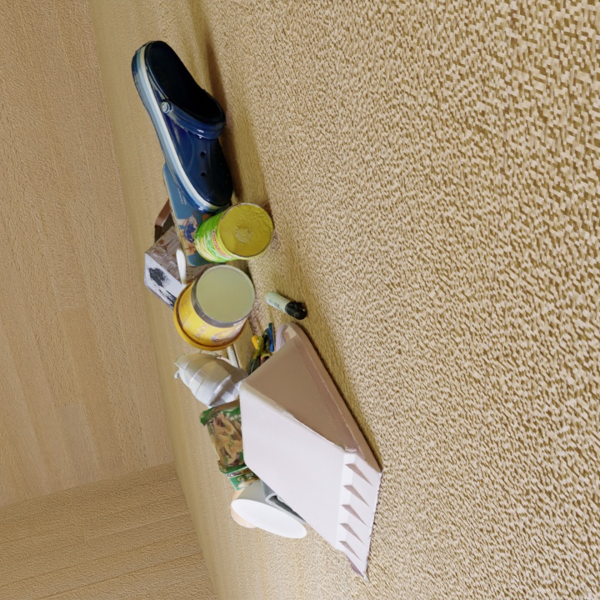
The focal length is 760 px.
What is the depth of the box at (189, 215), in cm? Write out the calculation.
Edge pixels: (164, 163), (195, 266)
Actual span parallel to the image plane ≈ 16.6 cm
Span in pixels = √((195 − 164)² + (266 − 163)²) = 108 px
Depth = focal length × actual span ÷ span in pixels = 760 × 16.6 ÷ 108 = 116.8 cm
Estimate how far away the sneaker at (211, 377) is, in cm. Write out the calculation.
Edge pixels: (175, 374), (247, 374)
Actual span parallel to the image plane ≈ 12.0 cm
Span in pixels = 247 − 175 = 72 px
Depth = focal length × actual span ÷ span in pixels = 760 × 12.0 ÷ 72 = 126.7 cm
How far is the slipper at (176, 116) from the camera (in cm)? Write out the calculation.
Edge pixels: (154, 40), (222, 209)
Actual span parallel to the image plane ≈ 25.7 cm
Span in pixels = √((222 − 154)² + (209 − 40)²) = 182 px
Depth = focal length × actual span ÷ span in pixels = 760 × 25.7 ÷ 182 = 107.3 cm
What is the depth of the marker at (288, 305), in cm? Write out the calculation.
Edge pixels: (265, 294), (307, 315)
Actual span parallel to the image plane ≈ 5.9 cm
Span in pixels = √((307 − 265)² + (315 − 294)²) = 47 px
Depth = focal length × actual span ÷ span in pixels = 760 × 5.9 ÷ 47 = 95.4 cm
